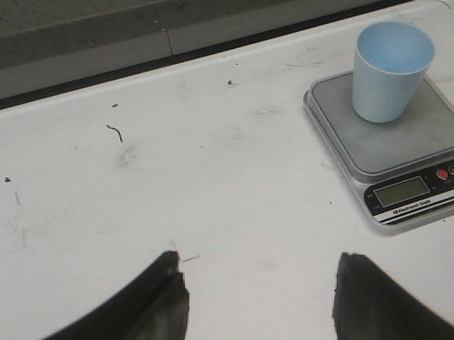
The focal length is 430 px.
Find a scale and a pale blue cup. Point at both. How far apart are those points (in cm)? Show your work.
Scale: pixel (413, 170), depth ≈ 46.0 cm
Pale blue cup: pixel (394, 56), depth ≈ 46.2 cm
Offset in the image plane ≈ 12.2 cm
Depth offset = 46.2 - 46.0 = 0.2 cm
Total distance = √(offset in the image plane² + depth offset²) = √(12.2² + 0.2²) = 12.2 cm
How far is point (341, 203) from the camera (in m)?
0.463
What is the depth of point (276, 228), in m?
0.447
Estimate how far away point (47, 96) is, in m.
0.552
